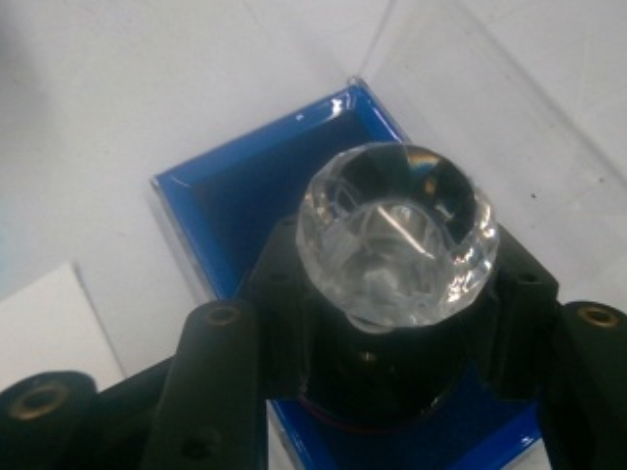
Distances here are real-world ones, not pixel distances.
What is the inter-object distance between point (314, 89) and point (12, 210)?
12.5 cm

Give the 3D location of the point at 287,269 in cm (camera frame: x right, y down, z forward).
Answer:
(-0.5, 0.6, 8.1)

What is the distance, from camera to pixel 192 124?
0.585ft

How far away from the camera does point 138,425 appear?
0.213 feet

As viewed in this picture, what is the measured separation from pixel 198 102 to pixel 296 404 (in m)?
0.127

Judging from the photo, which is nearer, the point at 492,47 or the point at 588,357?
the point at 588,357

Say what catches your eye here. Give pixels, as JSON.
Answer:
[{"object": "clear faceted knob", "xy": [396, 234]}, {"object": "stamp", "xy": [396, 294]}]

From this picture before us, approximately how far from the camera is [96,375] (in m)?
0.143

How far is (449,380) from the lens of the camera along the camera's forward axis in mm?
120

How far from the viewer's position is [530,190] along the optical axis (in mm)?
161

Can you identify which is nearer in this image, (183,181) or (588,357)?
(588,357)

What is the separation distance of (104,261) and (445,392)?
0.123 m

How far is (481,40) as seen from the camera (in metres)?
0.191

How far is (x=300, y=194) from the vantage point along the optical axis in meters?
0.148

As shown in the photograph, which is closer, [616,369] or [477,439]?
[616,369]

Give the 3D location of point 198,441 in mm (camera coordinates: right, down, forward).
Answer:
(-13, 24, 51)

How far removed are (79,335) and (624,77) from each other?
0.801 feet

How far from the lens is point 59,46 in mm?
196
